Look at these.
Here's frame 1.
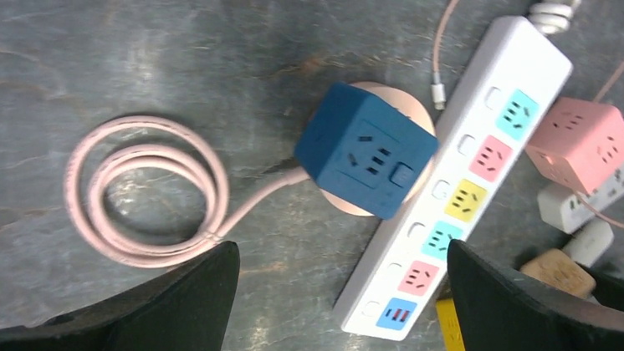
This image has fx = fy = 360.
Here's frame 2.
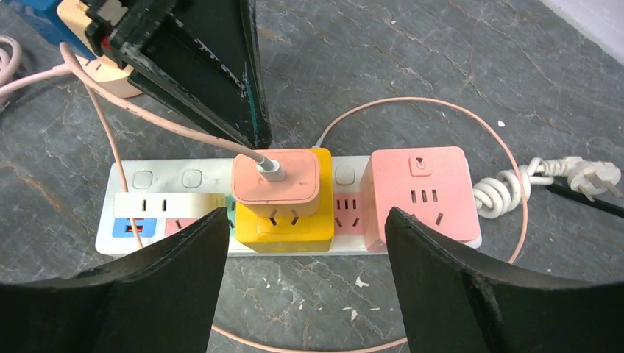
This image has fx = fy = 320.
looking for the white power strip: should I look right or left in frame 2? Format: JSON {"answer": "left"}
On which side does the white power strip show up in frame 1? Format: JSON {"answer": "right"}
